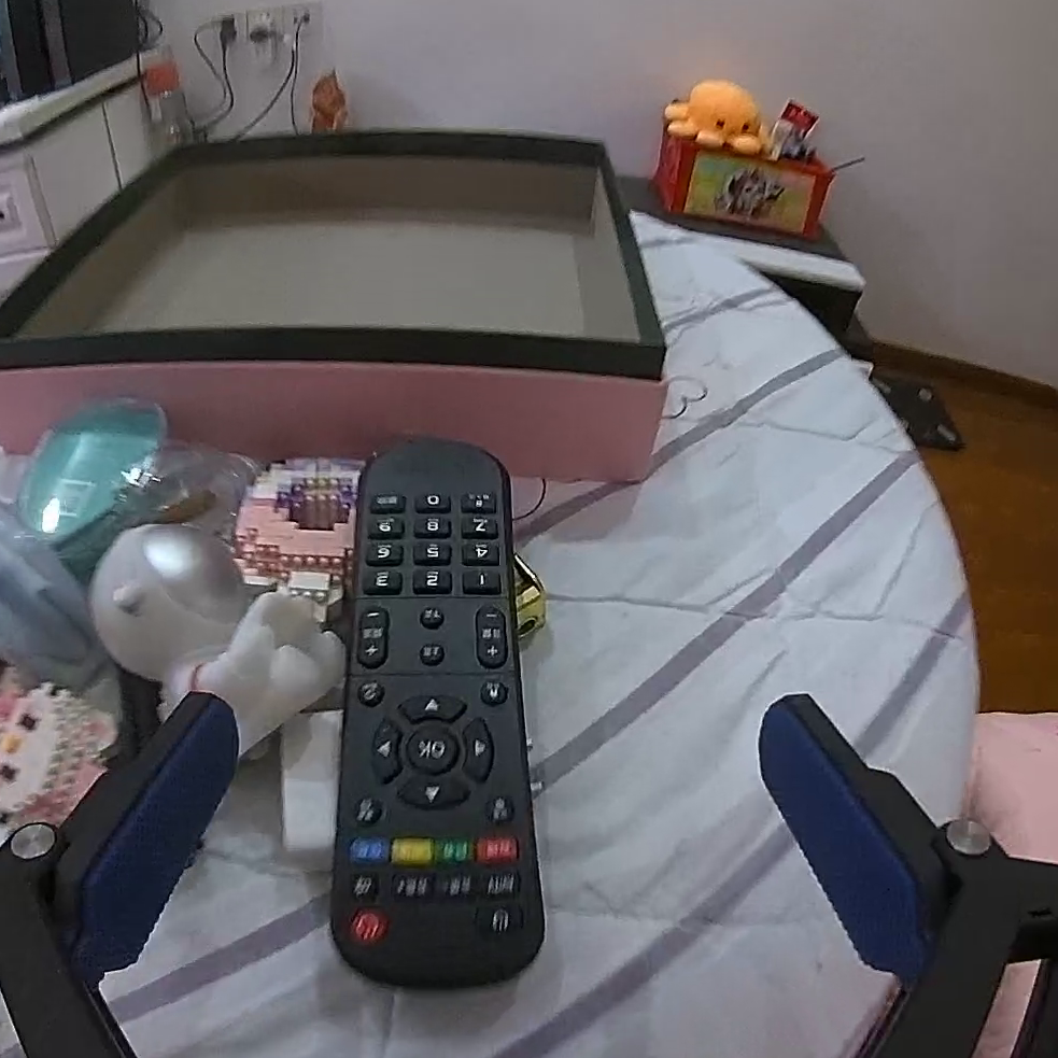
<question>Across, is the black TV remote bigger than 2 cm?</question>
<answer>yes</answer>
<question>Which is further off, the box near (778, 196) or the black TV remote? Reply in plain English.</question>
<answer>The box, it's more distant.</answer>
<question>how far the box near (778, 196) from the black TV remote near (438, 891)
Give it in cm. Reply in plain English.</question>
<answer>Around 133.8 cm, point to point.</answer>
